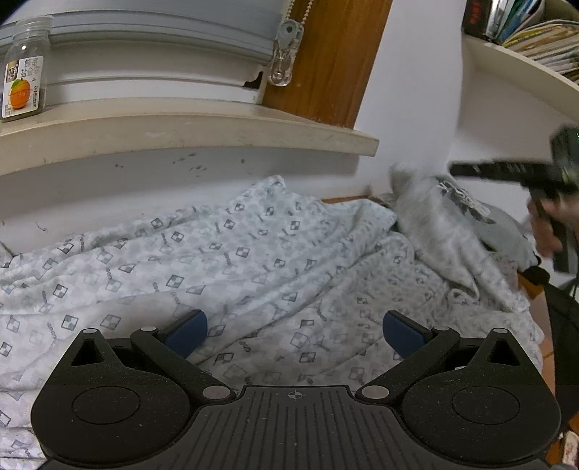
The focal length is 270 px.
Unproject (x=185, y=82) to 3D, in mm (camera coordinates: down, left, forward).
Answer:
(-191, 128, 252)

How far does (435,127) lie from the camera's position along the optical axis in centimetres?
54.8

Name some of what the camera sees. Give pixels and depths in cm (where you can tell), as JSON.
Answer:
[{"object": "wooden post", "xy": [333, 62], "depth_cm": 25.7}, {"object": "grey garment", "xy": [456, 231]}, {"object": "beige window sill", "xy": [181, 134]}, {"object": "white shelf", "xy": [521, 69]}, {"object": "white sheet", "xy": [232, 253], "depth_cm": 20.6}, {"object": "clear jar", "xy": [25, 69]}]

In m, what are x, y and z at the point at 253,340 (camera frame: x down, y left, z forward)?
(0.053, 0.024, 0.147)

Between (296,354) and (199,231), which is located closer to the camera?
(296,354)

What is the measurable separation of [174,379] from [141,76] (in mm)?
296

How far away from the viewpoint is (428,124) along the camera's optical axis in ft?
1.69

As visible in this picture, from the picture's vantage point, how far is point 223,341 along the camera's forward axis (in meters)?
0.14

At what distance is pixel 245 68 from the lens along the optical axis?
0.29 m

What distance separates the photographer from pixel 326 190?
395 mm

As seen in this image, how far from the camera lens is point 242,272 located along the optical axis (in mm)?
189

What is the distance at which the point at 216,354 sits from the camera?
133 mm

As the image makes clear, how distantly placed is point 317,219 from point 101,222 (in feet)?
0.69

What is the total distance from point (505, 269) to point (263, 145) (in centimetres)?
37.5

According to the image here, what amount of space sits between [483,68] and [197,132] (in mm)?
853

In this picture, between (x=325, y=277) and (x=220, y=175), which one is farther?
(x=220, y=175)

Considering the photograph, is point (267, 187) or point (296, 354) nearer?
point (296, 354)

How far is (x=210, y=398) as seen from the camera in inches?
2.26
